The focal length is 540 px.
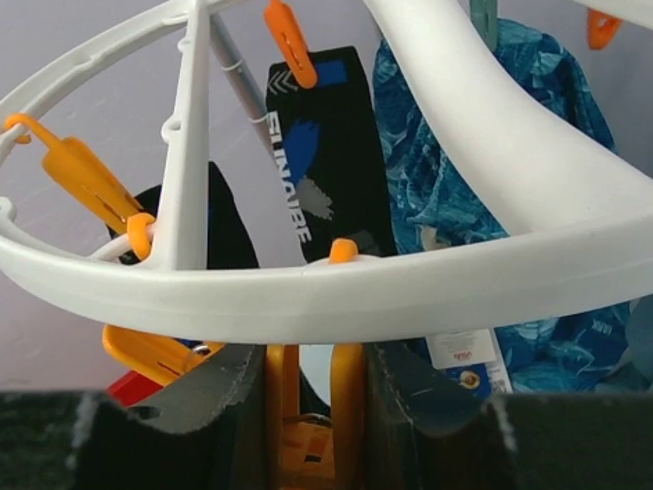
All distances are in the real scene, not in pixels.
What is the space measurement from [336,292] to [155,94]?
0.514 metres

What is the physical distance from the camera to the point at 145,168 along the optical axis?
579 mm

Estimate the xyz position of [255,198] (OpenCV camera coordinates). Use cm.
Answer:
(-8.7, -5.7, 66.2)

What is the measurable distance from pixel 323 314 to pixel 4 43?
19.70 inches

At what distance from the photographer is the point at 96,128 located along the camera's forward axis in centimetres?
53.4

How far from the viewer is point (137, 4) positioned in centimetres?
50.2

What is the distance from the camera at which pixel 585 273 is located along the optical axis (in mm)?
91

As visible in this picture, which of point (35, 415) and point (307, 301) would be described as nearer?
point (35, 415)

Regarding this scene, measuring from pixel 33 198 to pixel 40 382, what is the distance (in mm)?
230

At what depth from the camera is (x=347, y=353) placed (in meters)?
0.104

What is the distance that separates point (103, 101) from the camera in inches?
20.72

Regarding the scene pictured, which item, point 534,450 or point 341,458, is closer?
point 534,450

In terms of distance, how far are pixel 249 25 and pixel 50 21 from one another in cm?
18.7

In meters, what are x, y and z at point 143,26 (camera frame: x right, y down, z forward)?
(-0.085, -0.101, 0.249)

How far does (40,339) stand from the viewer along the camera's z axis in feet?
1.992

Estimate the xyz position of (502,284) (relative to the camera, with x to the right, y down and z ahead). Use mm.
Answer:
(29, 7, 91)

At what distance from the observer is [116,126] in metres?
0.544

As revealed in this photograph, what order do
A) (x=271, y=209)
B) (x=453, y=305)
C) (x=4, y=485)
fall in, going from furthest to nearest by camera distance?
1. (x=271, y=209)
2. (x=453, y=305)
3. (x=4, y=485)

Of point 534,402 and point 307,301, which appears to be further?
point 307,301

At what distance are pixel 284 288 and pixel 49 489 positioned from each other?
0.064 m

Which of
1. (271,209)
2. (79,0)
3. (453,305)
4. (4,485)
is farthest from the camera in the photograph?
(271,209)

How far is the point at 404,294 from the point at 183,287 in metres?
0.040

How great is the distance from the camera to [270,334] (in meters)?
0.098
